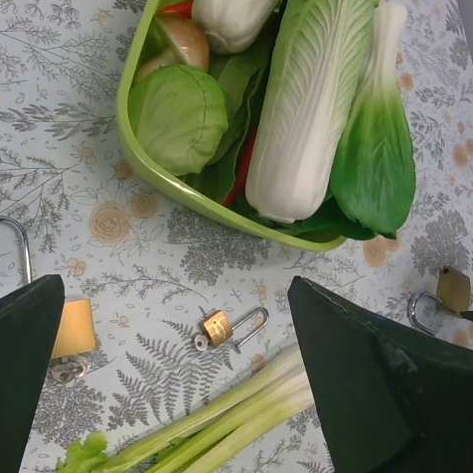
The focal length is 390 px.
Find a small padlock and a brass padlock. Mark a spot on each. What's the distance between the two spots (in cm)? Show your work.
Small padlock: at (218, 328), depth ≈ 39.7 cm
Brass padlock: at (453, 284), depth ≈ 57.8 cm
Gap in the image plane ≈ 37.2 cm
Depth gap = 57.8 − 39.7 = 18.1 cm
Distance = √(gap in the image plane² + depth gap²) = √(37.2² + 18.1²) = 41.4 cm
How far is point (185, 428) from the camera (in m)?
0.36
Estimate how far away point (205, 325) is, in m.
0.39
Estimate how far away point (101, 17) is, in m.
0.40
